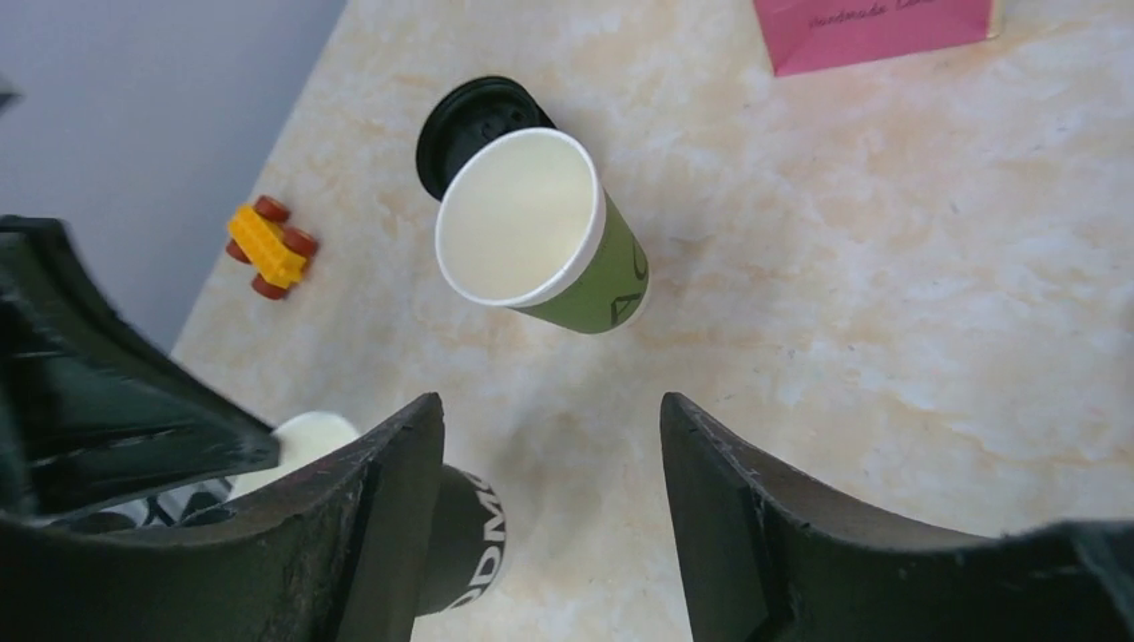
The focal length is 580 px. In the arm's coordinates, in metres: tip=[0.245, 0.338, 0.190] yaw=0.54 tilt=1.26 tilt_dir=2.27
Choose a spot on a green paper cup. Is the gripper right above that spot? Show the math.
Green paper cup: at (540, 254)
Spot straight below the gripper: (717, 472)
Gap right in the picture ≈ -0.065 m
Gap up in the picture ≈ 0.107 m
Picture right, in the arm's axes = (cos(yaw), sin(yaw)) = (cos(0.54), sin(0.54)) = (0.858, 0.514)
Picture up, in the arm's axes = (-sin(yaw), cos(yaw)) = (-0.514, 0.858)
Move = gap right × picture right + gap up × picture up = -0.065 × (0.858, 0.514) + 0.107 × (-0.514, 0.858) = (-0.111, 0.058) m
Target = tip + move = (0.245, 0.338) + (-0.111, 0.058) = (0.134, 0.396) m
Distance to move = √((-0.111)² + 0.058²) = 0.125 m
Lined up (within 0.02 m)? 0.125 ≥ 0.02, so no
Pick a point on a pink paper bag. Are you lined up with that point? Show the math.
Pink paper bag: at (824, 34)
Spot straight below the gripper: (717, 472)
Gap right in the picture ≈ 0.088 m
Gap up in the picture ≈ 0.221 m
Picture right, in the arm's axes = (cos(yaw), sin(yaw)) = (cos(0.54), sin(0.54)) = (0.858, 0.514)
Picture up, in the arm's axes = (-sin(yaw), cos(yaw)) = (-0.514, 0.858)
Move = gap right × picture right + gap up × picture up = 0.088 × (0.858, 0.514) + 0.221 × (-0.514, 0.858) = (-0.038, 0.235) m
Target = tip + move = (0.245, 0.338) + (-0.038, 0.235) = (0.207, 0.573) m
Distance to move = √((-0.038)² + 0.235²) = 0.238 m
Lined up (within 0.02 m)? 0.238 ≥ 0.02, so no
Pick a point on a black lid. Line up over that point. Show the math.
Black lid: at (490, 107)
Spot straight below the gripper: (717, 472)
Gap right in the picture ≈ -0.118 m
Gap up in the picture ≈ 0.240 m
Picture right, in the arm's axes = (cos(yaw), sin(yaw)) = (cos(0.54), sin(0.54)) = (0.858, 0.514)
Picture up, in the arm's axes = (-sin(yaw), cos(yaw)) = (-0.514, 0.858)
Move = gap right × picture right + gap up × picture up = -0.118 × (0.858, 0.514) + 0.240 × (-0.514, 0.858) = (-0.225, 0.145) m
Target = tip + move = (0.245, 0.338) + (-0.225, 0.145) = (0.020, 0.483) m
Distance to move = √((-0.225)² + 0.145²) = 0.268 m
Lined up to begin with (within 0.02 m)? 0.268 ≥ 0.02, so no
